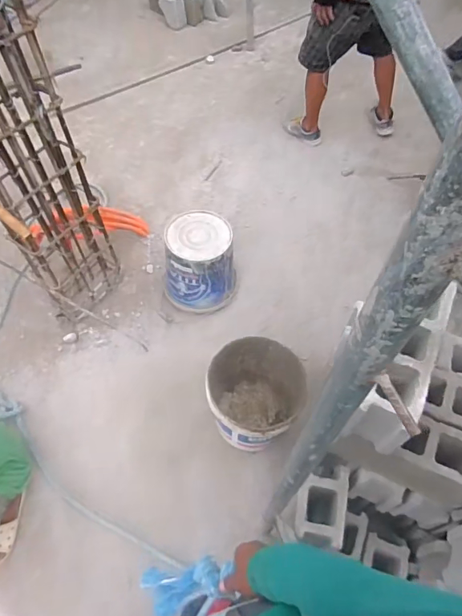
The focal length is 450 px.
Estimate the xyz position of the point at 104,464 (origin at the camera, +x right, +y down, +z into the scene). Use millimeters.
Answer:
(-453, 562, 1622)

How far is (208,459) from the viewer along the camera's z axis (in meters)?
1.615

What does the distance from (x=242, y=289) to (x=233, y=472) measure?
0.753 meters

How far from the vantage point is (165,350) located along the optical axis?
5.978 feet

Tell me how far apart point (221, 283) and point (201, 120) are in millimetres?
1246

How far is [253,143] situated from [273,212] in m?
0.501

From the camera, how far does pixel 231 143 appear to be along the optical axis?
2.470 meters

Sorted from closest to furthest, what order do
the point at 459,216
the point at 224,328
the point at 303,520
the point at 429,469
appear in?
the point at 459,216 < the point at 429,469 < the point at 303,520 < the point at 224,328

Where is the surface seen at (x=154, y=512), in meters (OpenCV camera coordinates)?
(-0.266, 0.708, 1.569)

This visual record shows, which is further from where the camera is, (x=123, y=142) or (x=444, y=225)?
(x=123, y=142)

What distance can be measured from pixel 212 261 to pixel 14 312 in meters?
0.889

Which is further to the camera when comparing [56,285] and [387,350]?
[56,285]

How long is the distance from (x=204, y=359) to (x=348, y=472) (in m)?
0.734

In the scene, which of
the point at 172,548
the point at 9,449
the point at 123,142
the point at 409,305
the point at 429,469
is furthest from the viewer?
the point at 123,142

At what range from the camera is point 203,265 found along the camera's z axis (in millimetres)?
1648

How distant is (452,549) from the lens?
3.568 ft

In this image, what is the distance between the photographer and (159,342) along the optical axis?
184.5cm

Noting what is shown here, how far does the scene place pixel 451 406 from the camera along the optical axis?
1.078m

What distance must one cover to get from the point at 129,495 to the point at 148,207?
135.9cm

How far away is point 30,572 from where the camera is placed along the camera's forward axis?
140.5 cm

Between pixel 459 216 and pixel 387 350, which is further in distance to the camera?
pixel 387 350

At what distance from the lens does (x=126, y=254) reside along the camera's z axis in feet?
6.733

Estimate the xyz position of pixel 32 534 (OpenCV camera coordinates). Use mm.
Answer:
(-625, 714, 1426)
